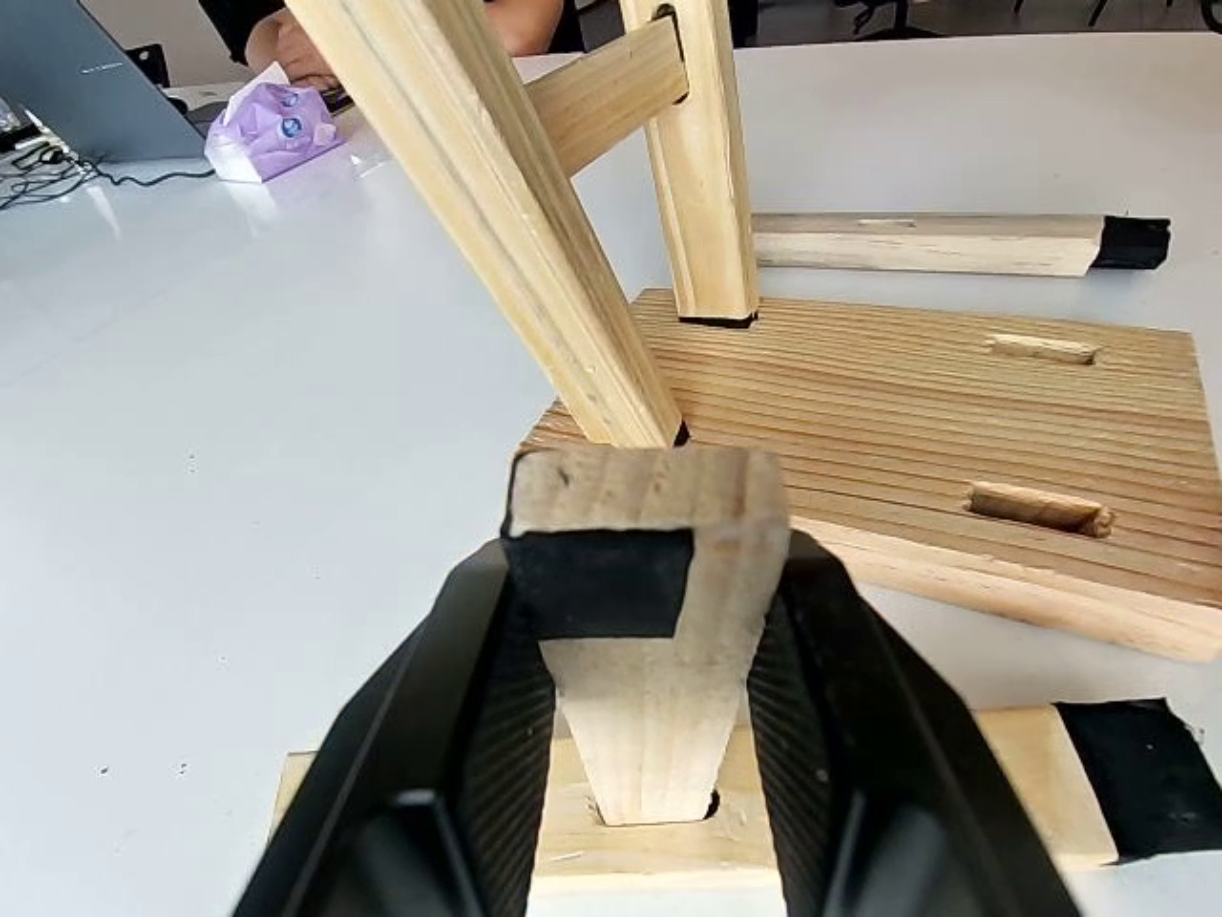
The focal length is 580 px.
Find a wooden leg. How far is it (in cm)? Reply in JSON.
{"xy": [426, 67], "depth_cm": 12.0}
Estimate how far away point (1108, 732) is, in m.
0.140
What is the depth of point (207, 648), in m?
0.219
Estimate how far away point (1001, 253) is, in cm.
29.7
